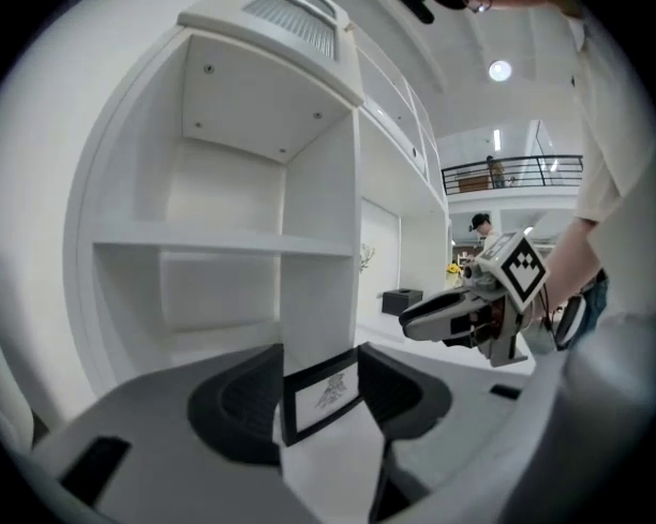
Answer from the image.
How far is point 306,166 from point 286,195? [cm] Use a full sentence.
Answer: The segment joining point 306,166 and point 286,195 has a length of 8.8 cm.
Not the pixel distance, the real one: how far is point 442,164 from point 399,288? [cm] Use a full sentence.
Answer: The actual distance between point 442,164 and point 399,288 is close to 518.0 cm.
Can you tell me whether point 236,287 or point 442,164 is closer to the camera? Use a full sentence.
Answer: Of point 236,287 and point 442,164, nearest the camera position is point 236,287.
